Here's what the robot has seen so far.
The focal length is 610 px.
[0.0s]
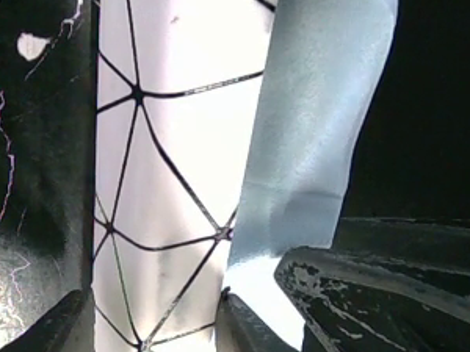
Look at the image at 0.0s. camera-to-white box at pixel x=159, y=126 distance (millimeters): 113
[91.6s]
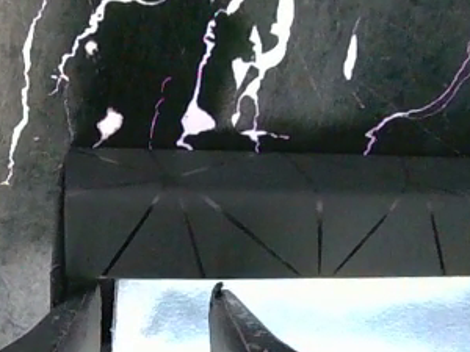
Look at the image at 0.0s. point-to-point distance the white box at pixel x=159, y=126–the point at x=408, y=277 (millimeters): 62
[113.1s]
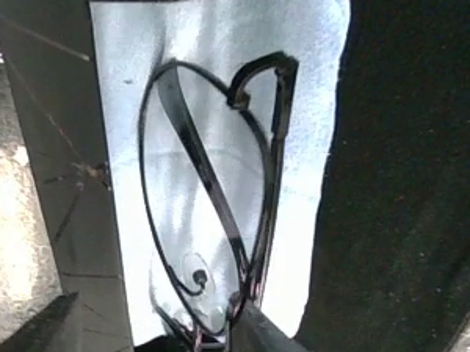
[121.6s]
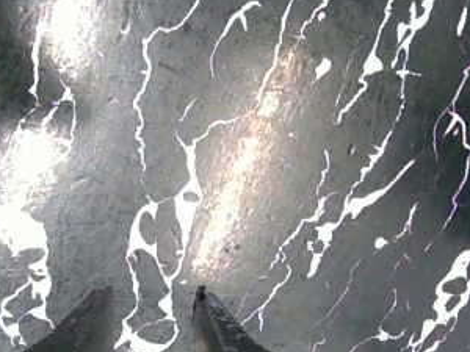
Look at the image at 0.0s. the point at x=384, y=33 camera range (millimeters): 153
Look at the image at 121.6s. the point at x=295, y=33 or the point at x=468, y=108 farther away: point at x=468, y=108
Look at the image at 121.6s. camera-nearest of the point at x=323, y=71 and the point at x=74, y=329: point at x=74, y=329
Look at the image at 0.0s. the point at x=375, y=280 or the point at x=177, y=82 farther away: point at x=375, y=280
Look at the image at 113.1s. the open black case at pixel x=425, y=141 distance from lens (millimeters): 142
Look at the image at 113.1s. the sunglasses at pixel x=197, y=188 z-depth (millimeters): 161
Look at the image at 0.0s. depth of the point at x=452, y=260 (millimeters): 147
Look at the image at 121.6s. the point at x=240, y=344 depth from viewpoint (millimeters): 105
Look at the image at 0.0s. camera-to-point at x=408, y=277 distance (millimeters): 132
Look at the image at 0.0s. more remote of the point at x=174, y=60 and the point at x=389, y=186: point at x=389, y=186
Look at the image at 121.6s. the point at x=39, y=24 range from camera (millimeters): 179
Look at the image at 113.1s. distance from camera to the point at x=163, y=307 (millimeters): 191
